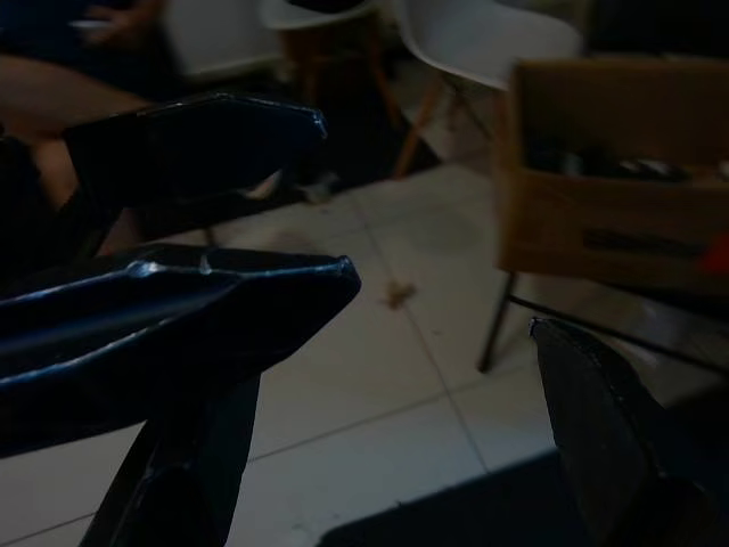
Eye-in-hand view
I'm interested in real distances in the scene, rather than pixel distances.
est. distance the spot at (512, 424) to the spot at (670, 343) - 0.372 m.
lens-to-spot at (625, 417) distance - 0.069 m.
the spot at (548, 137) camera depth - 0.820 m.
farther of the spot at (582, 155) and the spot at (525, 188) - The spot at (582, 155).
the spot at (512, 424) z distance from camera - 0.864 m.
distance the spot at (548, 137) to the spot at (525, 188) - 0.351 m.
deeper of the spot at (425, 503) and the spot at (670, 343) - The spot at (670, 343).
